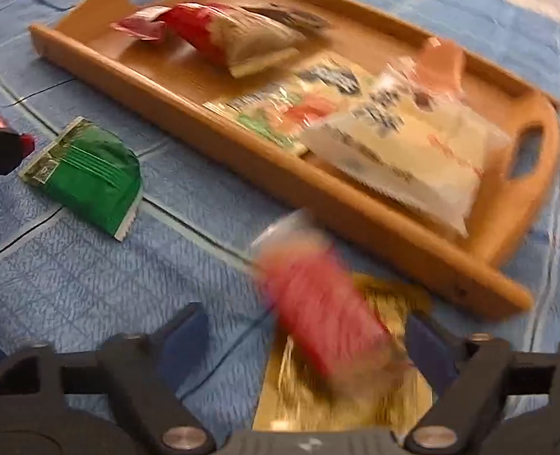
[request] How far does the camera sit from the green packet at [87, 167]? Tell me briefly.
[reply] Estimated at 18.6 cm.
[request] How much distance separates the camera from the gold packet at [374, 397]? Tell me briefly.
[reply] Around 13.9 cm.
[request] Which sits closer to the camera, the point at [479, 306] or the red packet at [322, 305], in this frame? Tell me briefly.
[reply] The red packet at [322, 305] is nearer the lens.
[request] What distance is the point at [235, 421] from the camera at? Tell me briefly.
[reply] 13.3 cm.
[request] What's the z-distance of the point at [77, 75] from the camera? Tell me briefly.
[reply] Maybe 25.5 cm.
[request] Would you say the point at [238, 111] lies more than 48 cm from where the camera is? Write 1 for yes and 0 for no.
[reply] 0
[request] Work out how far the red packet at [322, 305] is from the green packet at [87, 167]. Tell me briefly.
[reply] Looks like 12.6 cm.
